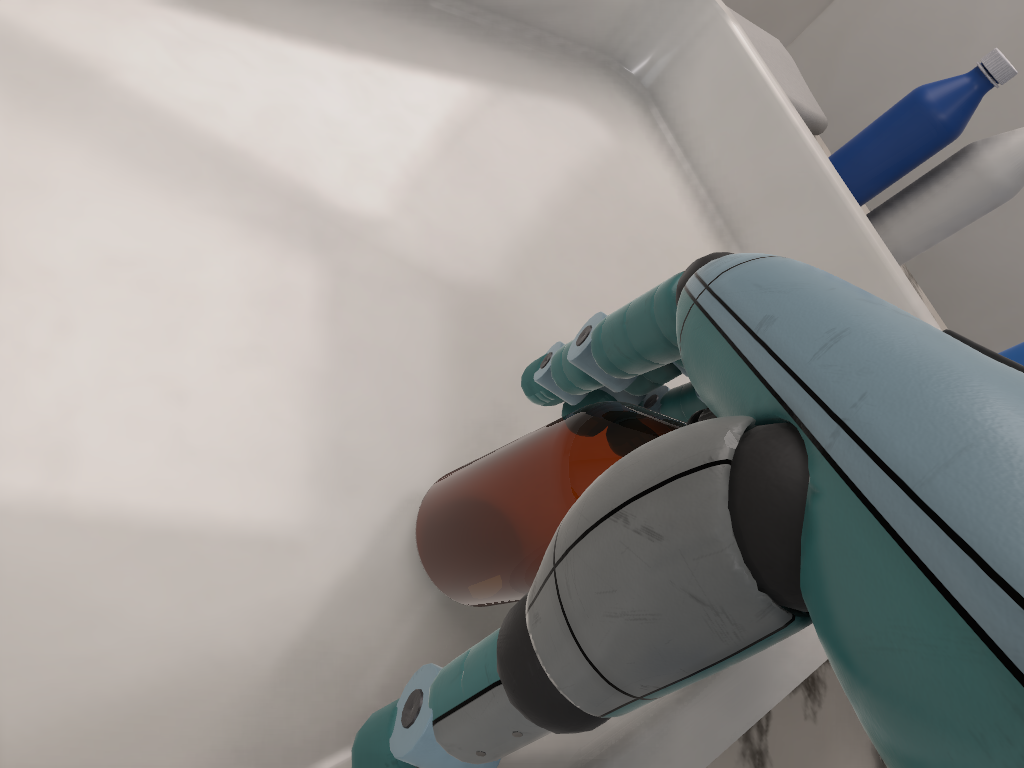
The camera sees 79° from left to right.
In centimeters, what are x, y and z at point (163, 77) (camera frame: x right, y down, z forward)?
(-15.4, -13.6, 27.3)

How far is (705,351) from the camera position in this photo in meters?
0.11

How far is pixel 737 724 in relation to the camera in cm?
16.6

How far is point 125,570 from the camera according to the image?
0.596ft

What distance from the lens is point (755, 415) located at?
0.309 ft

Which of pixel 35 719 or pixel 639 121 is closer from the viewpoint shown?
pixel 35 719

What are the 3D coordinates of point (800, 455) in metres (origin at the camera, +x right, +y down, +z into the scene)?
(0.038, 0.009, 0.082)

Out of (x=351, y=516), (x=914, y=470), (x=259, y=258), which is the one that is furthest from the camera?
(x=259, y=258)

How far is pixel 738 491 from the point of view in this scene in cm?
8.4

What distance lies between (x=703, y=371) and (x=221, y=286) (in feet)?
0.65

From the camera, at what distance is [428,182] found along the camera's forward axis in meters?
0.34

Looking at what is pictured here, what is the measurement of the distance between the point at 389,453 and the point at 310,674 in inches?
3.31

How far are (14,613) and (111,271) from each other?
0.12 metres

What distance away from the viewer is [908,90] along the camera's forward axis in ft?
3.58

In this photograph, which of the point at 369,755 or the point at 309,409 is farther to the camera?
the point at 309,409

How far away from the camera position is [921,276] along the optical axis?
1.11 meters

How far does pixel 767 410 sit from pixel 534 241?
29.1 cm

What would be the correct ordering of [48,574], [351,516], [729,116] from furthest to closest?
[729,116] > [351,516] > [48,574]

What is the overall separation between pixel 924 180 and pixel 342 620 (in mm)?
719

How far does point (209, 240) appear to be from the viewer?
248 mm

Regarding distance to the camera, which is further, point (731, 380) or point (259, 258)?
point (259, 258)

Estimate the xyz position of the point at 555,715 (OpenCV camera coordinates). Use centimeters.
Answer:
(0.8, 5.8, 10.9)

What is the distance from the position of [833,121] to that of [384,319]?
1233mm
